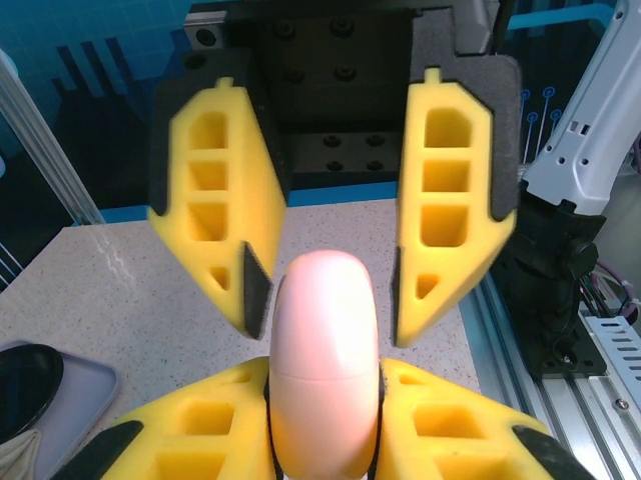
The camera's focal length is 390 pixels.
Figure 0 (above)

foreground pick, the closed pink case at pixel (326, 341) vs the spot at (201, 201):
closed pink case at pixel (326, 341)
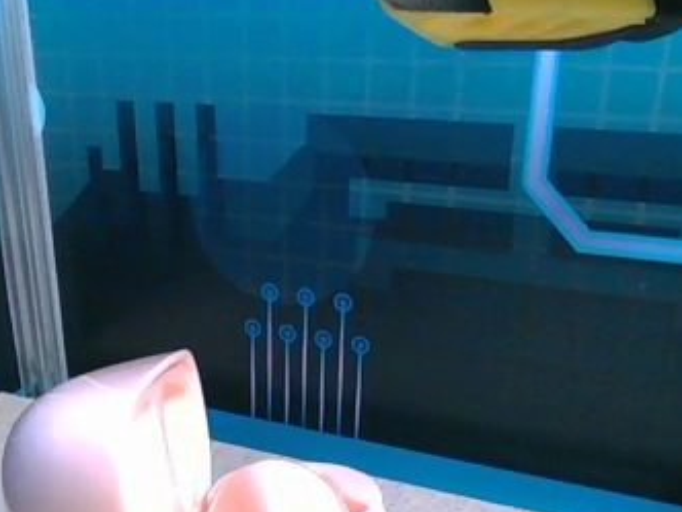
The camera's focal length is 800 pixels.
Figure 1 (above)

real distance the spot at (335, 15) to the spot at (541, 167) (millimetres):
203
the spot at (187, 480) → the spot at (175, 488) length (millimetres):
8
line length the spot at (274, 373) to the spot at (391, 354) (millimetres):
123
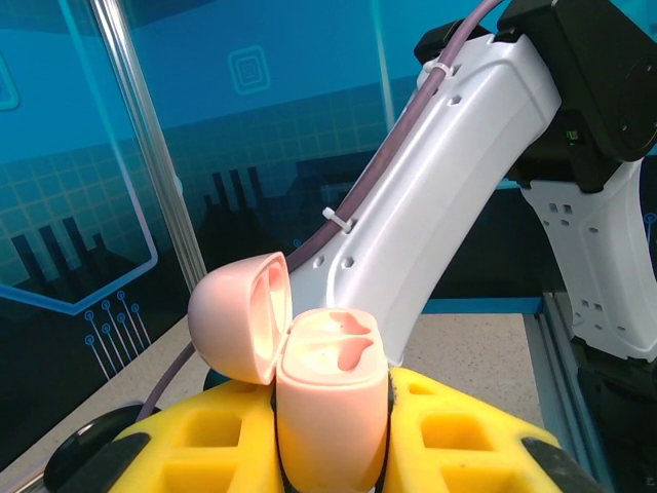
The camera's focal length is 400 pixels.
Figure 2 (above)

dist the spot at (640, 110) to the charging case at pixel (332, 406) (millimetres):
247
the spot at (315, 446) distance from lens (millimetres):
65
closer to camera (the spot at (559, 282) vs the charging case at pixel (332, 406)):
charging case at pixel (332, 406)
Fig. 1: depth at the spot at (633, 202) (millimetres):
624
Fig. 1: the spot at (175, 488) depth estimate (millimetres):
75
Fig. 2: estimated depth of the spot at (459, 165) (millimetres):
184
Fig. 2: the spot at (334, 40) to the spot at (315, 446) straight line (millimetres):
704
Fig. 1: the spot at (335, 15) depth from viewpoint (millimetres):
664
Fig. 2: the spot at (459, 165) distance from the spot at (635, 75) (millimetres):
115
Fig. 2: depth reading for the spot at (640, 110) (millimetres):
214
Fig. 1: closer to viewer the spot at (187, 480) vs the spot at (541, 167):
spot at (187, 480)
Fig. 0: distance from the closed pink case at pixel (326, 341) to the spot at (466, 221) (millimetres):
47
